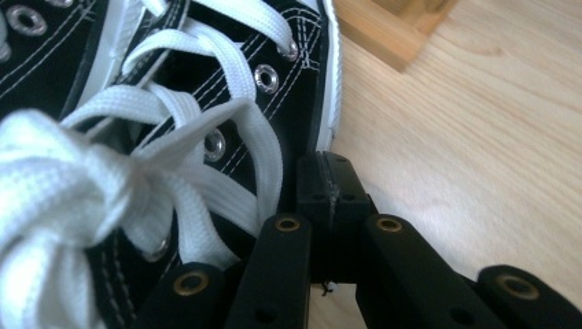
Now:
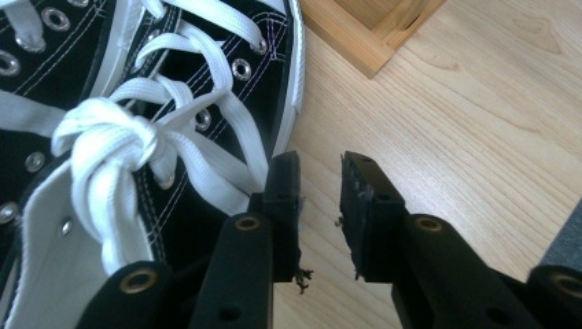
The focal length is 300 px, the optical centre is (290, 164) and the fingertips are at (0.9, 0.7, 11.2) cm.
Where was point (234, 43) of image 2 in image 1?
[257, 43]
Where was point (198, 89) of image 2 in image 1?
[209, 103]
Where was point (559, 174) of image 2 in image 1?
out of view
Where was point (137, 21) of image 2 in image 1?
[135, 26]
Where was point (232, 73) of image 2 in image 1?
[255, 82]
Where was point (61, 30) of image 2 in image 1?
[33, 35]
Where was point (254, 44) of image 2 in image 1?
[283, 46]
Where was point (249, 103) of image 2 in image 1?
[275, 123]
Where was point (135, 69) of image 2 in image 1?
[122, 78]
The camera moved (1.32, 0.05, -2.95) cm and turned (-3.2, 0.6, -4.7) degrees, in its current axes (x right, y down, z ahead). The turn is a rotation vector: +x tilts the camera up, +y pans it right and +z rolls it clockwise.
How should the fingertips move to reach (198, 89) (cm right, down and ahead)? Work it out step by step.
Same point in image 1: (209, 103)
Lens distortion: small
With the camera's turn undone = (209, 103) rotated by (3.2, -0.6, 4.7) degrees = (211, 78)
Disparity in x = 211 - 198 = 13 px
Pixels from centre = 211 - 290 = -79 px
Depth = (focal length * move right - pixels from centre * move ahead) / disparity = (300 * 1.32 - (-79) * (-2.95)) / 13 = (396 - 233.05) / 13 = 162.95 / 13 = 12.5 cm
Right of the camera = (x - centre x) * depth / focal length = (198 - 290) * 12.5 / 300 = -3.8 cm
Down from the camera = (y - centre y) * depth / focal length = (89 - 164) * 12.5 / 300 = -3.1 cm
From the fingertips = (right, down, depth) - fingertips = (-3.8, -3.1, 12.5) - (0.9, 0.7, 11.2) = (-4.7, -3.8, 1.3) cm
Between the fingers? no
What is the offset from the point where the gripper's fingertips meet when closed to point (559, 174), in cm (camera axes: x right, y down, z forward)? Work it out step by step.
Same point in image 1: out of view, so can't triangulate
Estimated depth: about 18.6 cm
Right of the camera: about 16.9 cm
Down from the camera: about 0.7 cm
From the fingertips = (right, down, depth) - fingertips = (16.9, 0.7, 18.6) - (0.9, 0.7, 11.2) = (16.0, 0.0, 7.4) cm
Between the fingers? no
